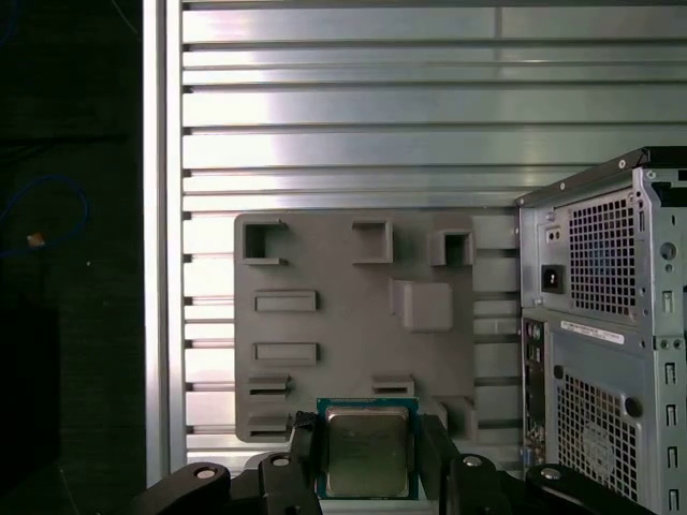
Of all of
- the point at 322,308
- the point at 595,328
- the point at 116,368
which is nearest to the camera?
the point at 595,328

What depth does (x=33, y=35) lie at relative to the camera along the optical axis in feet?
4.075

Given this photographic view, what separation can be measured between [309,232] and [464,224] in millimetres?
143

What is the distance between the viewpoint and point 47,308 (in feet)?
4.053

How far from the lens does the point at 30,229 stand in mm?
1240

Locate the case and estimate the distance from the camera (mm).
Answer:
(601,323), 278 mm

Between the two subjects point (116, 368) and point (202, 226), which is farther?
point (116, 368)

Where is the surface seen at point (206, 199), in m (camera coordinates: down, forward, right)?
(-0.060, 0.397, -0.129)

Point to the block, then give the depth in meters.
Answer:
(344, 323), 0.387 meters

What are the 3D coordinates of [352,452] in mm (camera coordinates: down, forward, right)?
(67, 148, 3)

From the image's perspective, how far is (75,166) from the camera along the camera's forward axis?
1.244m

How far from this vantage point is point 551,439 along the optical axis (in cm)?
33.2

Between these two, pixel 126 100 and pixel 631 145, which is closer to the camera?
pixel 631 145

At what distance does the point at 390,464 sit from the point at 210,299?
28.7cm

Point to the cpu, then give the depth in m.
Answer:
(367,467), 0.148 m

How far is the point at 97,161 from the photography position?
1244 millimetres

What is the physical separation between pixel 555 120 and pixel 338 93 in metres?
0.207

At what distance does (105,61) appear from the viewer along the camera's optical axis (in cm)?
124.1

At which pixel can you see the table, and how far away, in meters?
(354, 107), 0.399 meters

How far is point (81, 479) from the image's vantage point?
47.99 inches

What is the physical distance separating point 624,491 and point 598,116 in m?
0.322
